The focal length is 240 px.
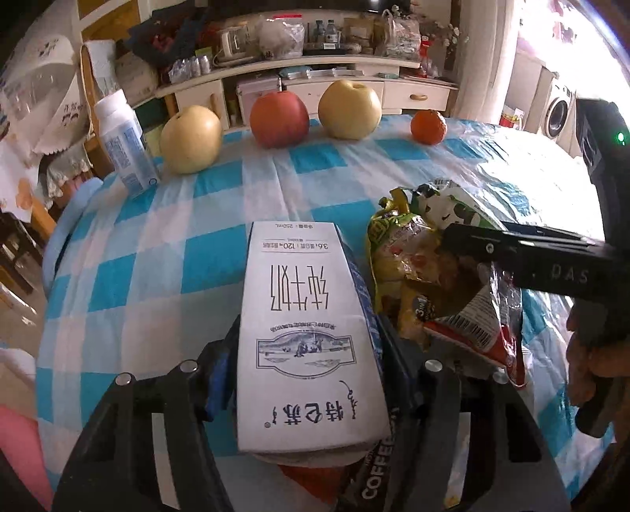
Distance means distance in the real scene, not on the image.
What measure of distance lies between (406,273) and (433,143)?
246 millimetres

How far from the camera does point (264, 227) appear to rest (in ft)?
0.446

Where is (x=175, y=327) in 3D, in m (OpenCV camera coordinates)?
(-0.094, 0.048, 0.143)

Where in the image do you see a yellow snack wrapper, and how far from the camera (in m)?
(397, 252), 0.134 m

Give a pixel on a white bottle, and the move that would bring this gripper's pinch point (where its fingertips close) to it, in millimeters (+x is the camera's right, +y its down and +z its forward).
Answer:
(126, 145), offset (-206, -159, 58)

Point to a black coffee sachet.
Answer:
(378, 468)

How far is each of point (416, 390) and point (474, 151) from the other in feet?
1.181

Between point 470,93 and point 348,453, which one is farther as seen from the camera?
point 470,93

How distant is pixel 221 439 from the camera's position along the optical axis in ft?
0.330

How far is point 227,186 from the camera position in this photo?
231mm

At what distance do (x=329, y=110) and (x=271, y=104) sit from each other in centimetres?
7.0

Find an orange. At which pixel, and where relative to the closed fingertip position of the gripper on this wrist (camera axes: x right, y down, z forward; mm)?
(428, 126), offset (155, -208, 129)

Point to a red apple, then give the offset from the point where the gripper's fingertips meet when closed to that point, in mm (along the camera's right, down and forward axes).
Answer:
[279,118], offset (-36, -190, 107)

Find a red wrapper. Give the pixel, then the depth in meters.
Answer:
(484, 334), 0.091 meters

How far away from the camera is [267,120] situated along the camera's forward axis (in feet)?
0.786

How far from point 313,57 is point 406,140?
3.444 feet

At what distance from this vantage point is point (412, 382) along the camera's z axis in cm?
6.8

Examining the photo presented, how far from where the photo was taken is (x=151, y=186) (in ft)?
0.807

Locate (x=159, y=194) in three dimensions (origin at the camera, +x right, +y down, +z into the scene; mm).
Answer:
(-177, -73, 235)

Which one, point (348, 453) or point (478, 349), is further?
point (478, 349)

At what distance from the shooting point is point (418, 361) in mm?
76

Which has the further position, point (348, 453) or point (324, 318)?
point (324, 318)

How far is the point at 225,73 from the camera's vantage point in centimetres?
84.4
